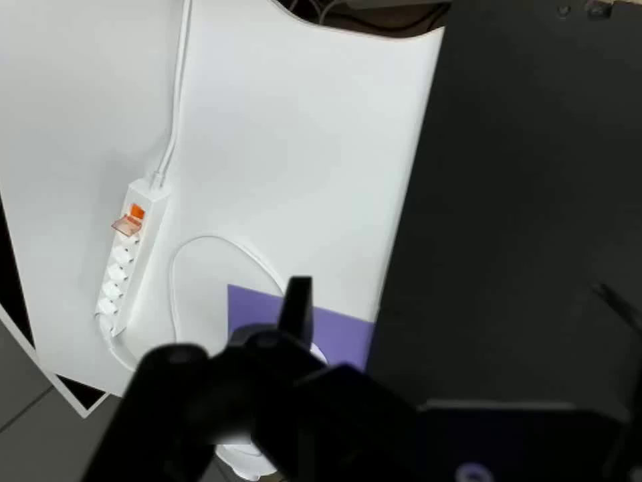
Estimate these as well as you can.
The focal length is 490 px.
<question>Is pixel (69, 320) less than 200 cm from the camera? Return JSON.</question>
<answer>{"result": true}</answer>
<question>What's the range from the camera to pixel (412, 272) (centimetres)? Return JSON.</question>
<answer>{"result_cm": 68.2}</answer>
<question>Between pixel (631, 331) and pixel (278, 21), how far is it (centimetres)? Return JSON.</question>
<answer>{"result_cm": 57.5}</answer>
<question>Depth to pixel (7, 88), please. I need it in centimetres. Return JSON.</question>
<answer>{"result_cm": 79.6}</answer>
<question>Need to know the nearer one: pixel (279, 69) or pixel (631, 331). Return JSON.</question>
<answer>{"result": "pixel (631, 331)"}</answer>
